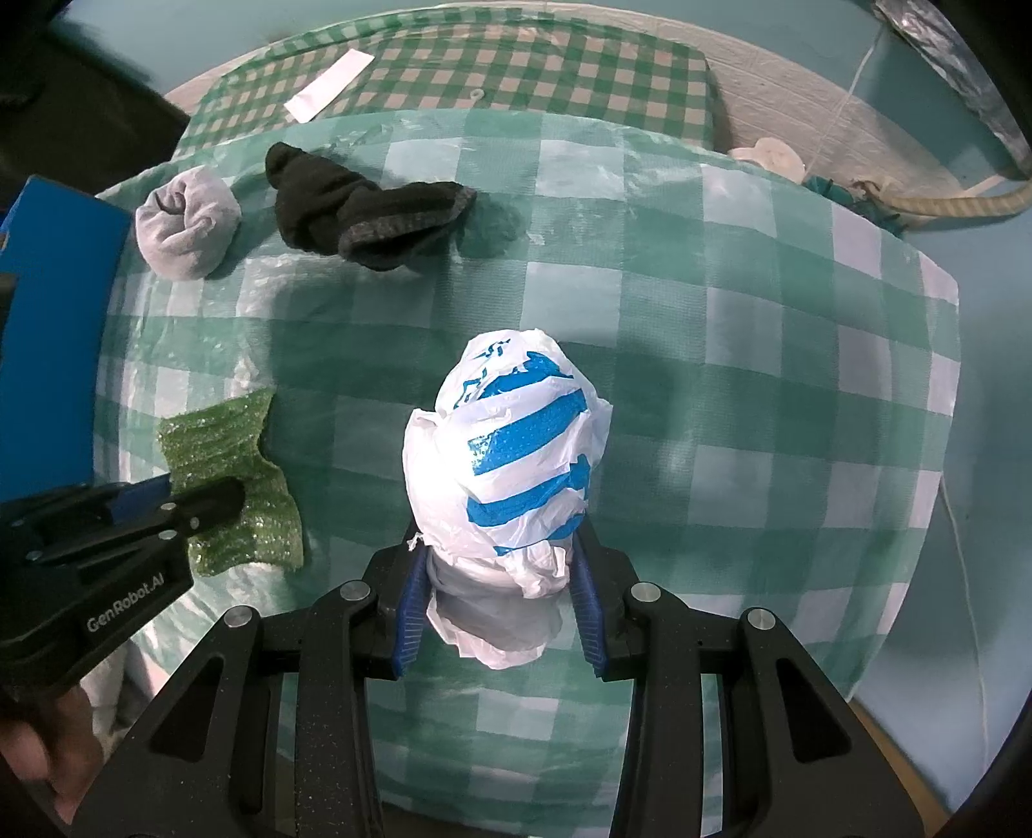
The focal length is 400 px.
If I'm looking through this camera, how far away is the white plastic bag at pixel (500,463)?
approx. 81 mm
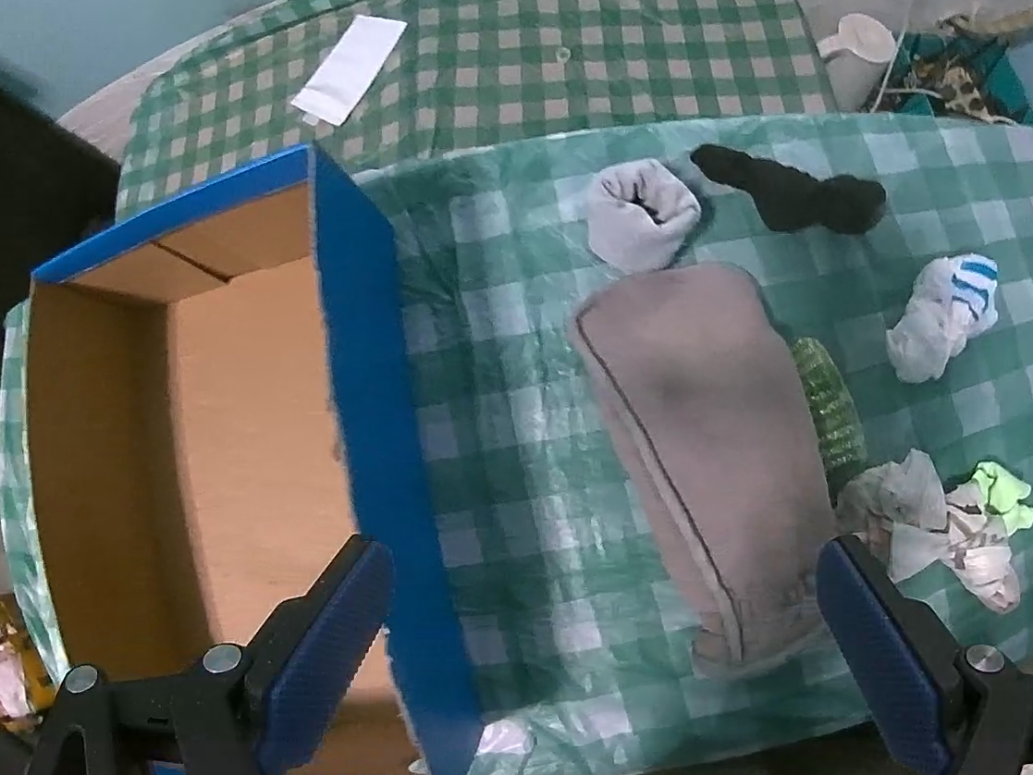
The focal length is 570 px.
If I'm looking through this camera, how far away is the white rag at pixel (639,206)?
approx. 296 mm
